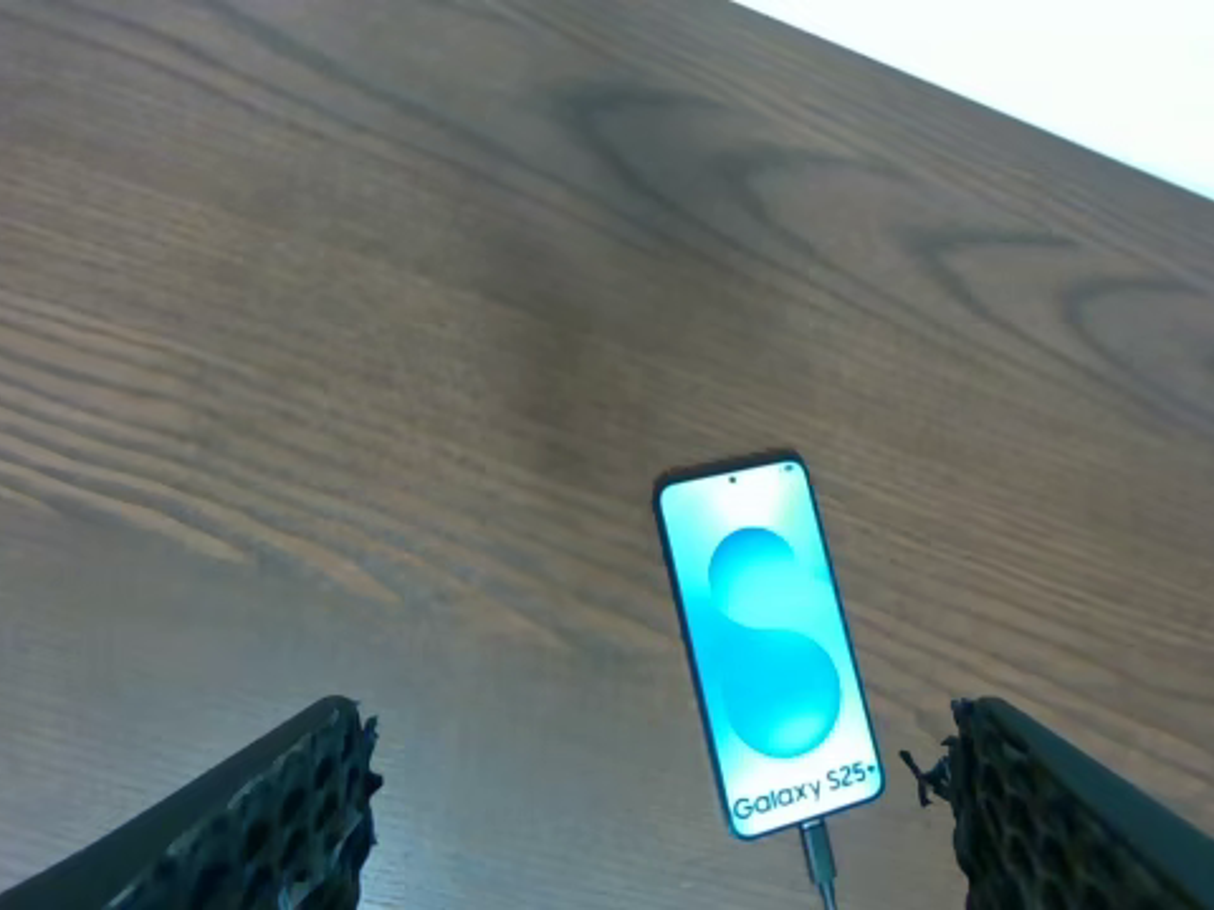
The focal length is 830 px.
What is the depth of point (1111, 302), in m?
0.461
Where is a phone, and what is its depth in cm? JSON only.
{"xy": [734, 506], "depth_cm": 37.3}
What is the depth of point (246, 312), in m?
0.350
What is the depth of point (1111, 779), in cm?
7.1
